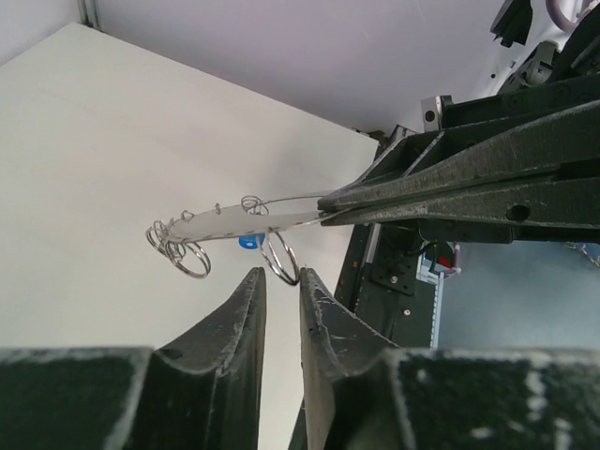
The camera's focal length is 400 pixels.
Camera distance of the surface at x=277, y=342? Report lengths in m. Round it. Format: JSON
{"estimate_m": 0.54}

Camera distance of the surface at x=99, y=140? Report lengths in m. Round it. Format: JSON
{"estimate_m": 0.67}

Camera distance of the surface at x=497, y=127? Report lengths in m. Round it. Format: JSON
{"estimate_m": 0.19}

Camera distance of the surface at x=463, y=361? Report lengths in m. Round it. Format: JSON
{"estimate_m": 0.03}

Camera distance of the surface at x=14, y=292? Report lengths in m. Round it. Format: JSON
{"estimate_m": 0.49}

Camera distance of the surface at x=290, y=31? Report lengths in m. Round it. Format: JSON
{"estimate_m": 0.80}

